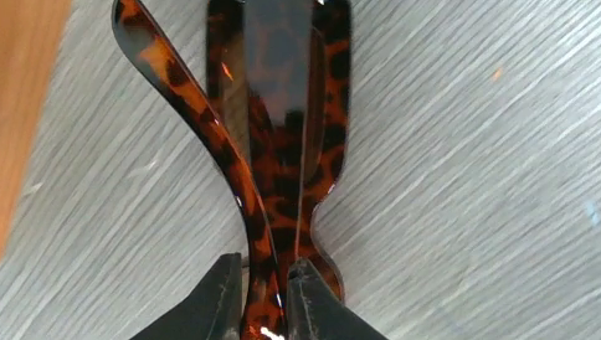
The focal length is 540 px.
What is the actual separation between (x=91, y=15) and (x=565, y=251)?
0.570 ft

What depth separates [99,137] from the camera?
19.1cm

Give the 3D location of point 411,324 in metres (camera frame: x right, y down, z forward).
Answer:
(0.041, 0.057, 0.196)

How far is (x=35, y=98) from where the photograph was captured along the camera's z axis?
18.2 centimetres

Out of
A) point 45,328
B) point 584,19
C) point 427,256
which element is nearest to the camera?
point 584,19

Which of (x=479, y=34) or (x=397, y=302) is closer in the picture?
(x=479, y=34)

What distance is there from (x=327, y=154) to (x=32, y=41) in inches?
3.86

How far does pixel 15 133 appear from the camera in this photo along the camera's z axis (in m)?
0.180

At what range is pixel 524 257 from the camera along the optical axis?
0.181 meters

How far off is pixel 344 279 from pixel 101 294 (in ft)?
0.333

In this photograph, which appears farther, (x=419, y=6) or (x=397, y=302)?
(x=397, y=302)

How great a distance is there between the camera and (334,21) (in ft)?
0.515

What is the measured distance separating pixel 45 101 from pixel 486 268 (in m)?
0.165

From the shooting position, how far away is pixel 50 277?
0.217m

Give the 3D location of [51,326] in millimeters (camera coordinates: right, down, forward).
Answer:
(-110, 69, 226)

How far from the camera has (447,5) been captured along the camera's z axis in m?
0.159

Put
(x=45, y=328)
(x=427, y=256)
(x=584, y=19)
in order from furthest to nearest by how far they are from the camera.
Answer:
(x=45, y=328)
(x=427, y=256)
(x=584, y=19)

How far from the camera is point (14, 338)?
0.232 meters

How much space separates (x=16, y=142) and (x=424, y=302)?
0.508 ft

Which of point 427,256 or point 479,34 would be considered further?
point 427,256

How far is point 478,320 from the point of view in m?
0.191

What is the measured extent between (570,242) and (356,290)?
2.85 inches

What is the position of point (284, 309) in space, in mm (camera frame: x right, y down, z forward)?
(-4, 36, 135)
